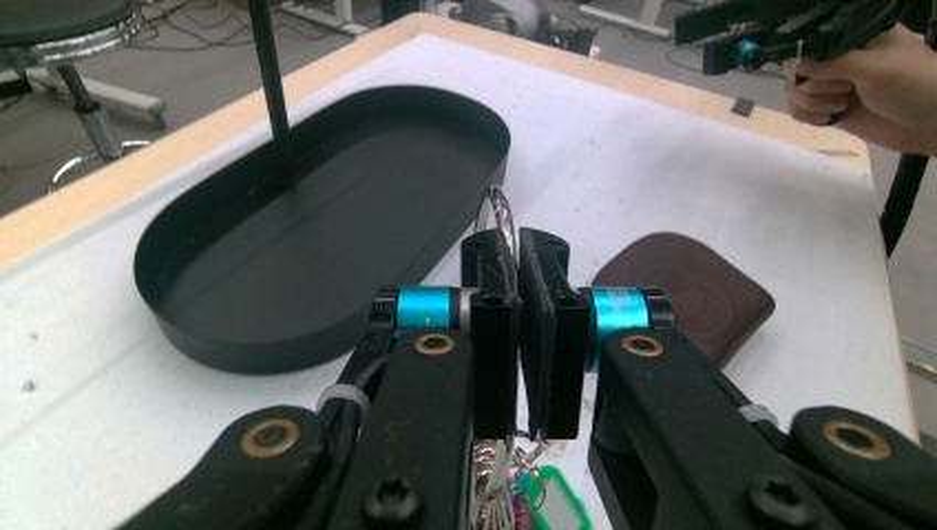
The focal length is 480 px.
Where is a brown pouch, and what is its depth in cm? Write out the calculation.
Location: (721, 303)
Opposite edges: (626, 250), (752, 331)
Apparent size = sqrt((752 - 626)**2 + (331 - 250)**2) = 150 px
Actual size ~ 8.4 cm
Depth = focal length * actual size / apparent size = 480 * 8.4 / 150 = 26.9 cm
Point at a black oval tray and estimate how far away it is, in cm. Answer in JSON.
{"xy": [270, 250], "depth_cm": 31.3}
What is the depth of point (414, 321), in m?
0.09
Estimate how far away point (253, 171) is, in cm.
34.0
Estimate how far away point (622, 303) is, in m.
0.09
